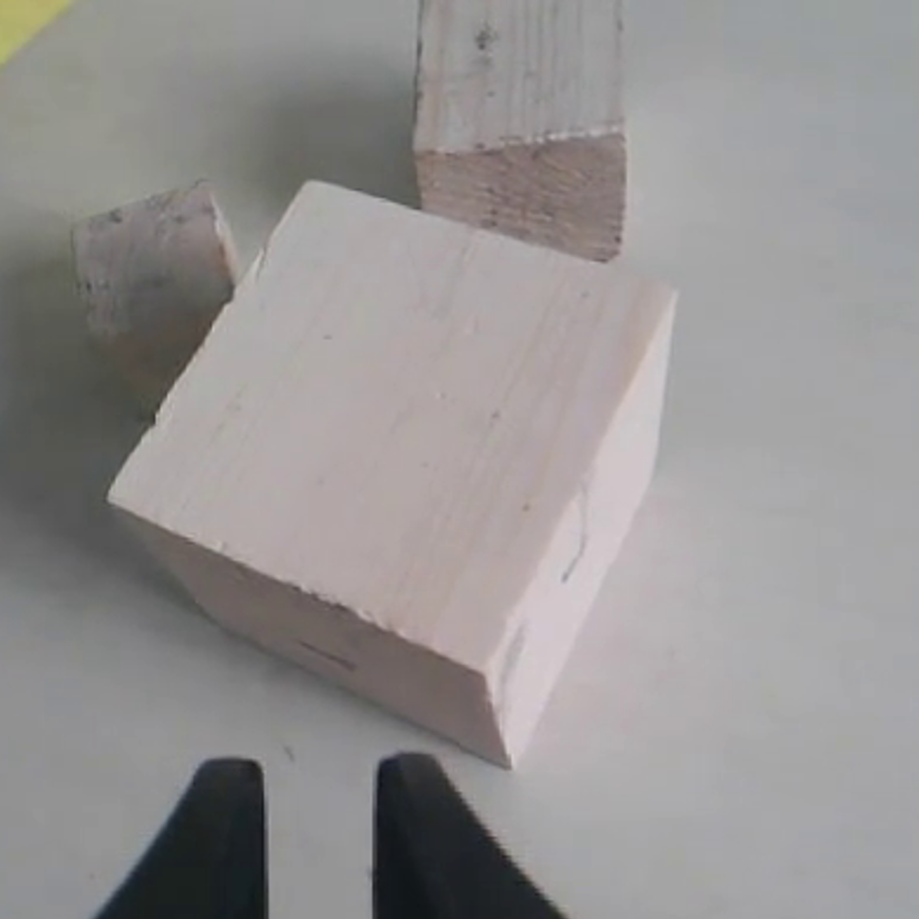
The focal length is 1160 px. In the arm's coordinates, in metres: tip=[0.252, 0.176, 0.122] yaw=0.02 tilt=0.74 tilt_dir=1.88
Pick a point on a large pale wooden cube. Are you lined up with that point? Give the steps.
Large pale wooden cube: at (394, 465)
Spot straight below the gripper: (465, 900)
Gap right in the picture: about -0.003 m
Gap up in the picture: about 0.072 m
Picture right, in the arm's axes = (cos(yaw), sin(yaw)) = (cos(0.02), sin(0.02)) = (1.000, 0.020)
Picture up, in the arm's axes = (-sin(yaw), cos(yaw)) = (-0.020, 1.000)
Move = gap right * picture right + gap up * picture up = -0.003 * (1.000, 0.020) + 0.072 * (-0.020, 1.000) = (-0.004, 0.072) m
New position = tip + move = (0.252, 0.176) + (-0.004, 0.072) = (0.248, 0.248) m
Distance to move = sqrt((-0.004)^2 + 0.072^2) = 0.072 m
Lined up (within 0.02 m)? 0.072 >= 0.02, so no
